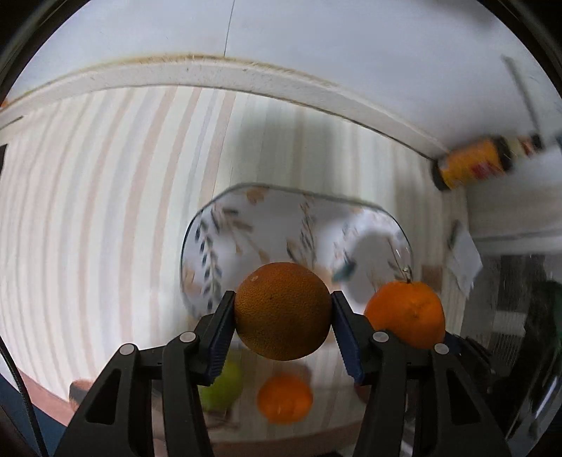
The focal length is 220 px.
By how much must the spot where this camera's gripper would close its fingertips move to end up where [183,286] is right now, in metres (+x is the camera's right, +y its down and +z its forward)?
(-0.091, 0.009, 0.051)

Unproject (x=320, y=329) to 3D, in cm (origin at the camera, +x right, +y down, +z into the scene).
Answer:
(1.9, 4.5, 10.0)

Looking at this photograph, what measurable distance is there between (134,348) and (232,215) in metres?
0.16

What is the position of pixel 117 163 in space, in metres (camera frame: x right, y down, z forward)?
(-0.191, -0.087, 0.184)

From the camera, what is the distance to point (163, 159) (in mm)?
201

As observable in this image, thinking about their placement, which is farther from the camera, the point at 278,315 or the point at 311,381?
the point at 311,381

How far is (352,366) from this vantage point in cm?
7.1

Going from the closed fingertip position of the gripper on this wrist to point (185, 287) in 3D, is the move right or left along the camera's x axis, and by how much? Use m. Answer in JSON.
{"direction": "left", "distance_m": 0.089}

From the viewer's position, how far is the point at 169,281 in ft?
0.64

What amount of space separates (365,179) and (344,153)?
0.05 m

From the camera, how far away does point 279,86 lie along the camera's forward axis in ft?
0.70

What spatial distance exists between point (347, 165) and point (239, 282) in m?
0.20

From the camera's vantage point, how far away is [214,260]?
20.2 centimetres

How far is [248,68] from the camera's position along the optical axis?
0.19m

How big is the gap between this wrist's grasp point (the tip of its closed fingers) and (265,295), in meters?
0.03

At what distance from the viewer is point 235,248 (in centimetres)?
21.0

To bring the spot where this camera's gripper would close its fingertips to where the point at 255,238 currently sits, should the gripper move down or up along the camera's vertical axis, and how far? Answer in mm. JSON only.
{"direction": "up", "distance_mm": 36}

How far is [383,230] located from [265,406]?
242mm

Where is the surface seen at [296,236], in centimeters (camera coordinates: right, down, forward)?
(1.5, -0.3, 22.9)

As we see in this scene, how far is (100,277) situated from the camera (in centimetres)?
17.2

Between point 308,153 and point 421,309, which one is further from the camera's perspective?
point 308,153

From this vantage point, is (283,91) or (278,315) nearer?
(278,315)

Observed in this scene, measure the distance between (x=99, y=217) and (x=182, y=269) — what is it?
12.4 cm

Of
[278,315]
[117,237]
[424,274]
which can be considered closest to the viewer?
[278,315]

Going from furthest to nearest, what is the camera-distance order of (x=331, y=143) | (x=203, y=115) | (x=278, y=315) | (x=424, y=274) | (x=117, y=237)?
1. (x=424, y=274)
2. (x=331, y=143)
3. (x=203, y=115)
4. (x=117, y=237)
5. (x=278, y=315)

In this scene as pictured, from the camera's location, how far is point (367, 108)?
23.9 centimetres

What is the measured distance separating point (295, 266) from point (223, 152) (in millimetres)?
172
